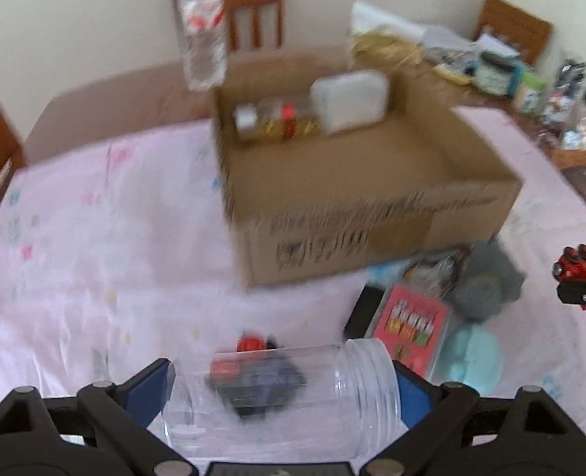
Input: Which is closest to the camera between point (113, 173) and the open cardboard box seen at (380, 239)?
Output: The open cardboard box seen at (380, 239)
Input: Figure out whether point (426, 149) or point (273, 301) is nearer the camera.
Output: Point (273, 301)
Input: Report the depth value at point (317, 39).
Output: 1.282 meters
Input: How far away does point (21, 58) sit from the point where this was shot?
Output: 0.937 meters
